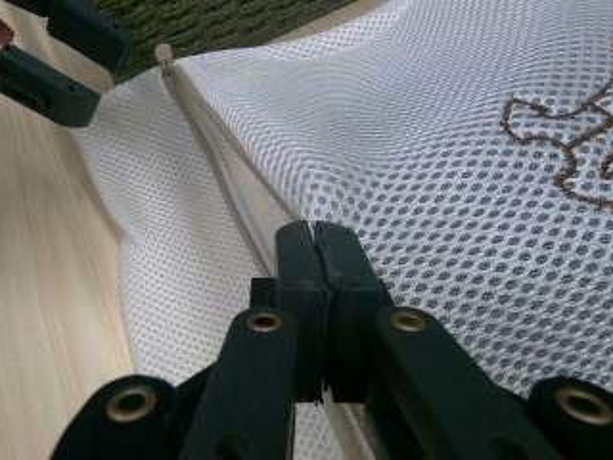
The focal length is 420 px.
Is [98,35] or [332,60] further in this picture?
[332,60]

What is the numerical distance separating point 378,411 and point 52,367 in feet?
0.692

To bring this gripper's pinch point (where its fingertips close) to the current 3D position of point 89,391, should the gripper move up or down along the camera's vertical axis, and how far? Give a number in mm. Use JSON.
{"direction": "down", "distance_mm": 77}

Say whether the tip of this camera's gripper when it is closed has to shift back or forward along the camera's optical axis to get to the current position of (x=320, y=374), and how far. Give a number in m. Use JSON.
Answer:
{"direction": "back", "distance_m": 0.032}

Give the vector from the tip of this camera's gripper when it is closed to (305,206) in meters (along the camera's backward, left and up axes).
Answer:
(-0.030, 0.001, 0.015)

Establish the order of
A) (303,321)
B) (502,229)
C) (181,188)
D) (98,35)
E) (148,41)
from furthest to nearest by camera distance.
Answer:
(148,41)
(181,188)
(98,35)
(502,229)
(303,321)

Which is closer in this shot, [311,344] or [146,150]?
[311,344]

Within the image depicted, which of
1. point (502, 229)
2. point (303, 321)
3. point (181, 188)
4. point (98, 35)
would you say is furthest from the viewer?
point (181, 188)

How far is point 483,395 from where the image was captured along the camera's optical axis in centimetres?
5.6

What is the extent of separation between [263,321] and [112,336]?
183 millimetres

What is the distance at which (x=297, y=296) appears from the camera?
0.259ft

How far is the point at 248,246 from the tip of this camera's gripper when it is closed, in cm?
10.5

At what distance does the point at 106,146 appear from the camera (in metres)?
0.247

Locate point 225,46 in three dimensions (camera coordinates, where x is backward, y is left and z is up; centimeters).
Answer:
(-31.3, 6.2, 14.0)

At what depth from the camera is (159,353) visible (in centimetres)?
19.6

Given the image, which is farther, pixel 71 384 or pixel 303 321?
pixel 71 384

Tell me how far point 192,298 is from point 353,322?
0.146m

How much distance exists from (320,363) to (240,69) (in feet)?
0.679

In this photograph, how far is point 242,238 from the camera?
0.216 meters

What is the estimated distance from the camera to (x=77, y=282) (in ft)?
0.781

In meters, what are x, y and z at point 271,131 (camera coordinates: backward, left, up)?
(-0.186, 0.016, 0.044)

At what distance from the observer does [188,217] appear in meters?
0.230

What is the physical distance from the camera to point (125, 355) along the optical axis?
0.699ft

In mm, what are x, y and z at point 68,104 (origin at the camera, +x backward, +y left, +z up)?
(-175, 105, 55)

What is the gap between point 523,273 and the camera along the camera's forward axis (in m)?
0.120

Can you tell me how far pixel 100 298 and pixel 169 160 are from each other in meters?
0.090

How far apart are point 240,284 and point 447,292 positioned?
4.33 inches
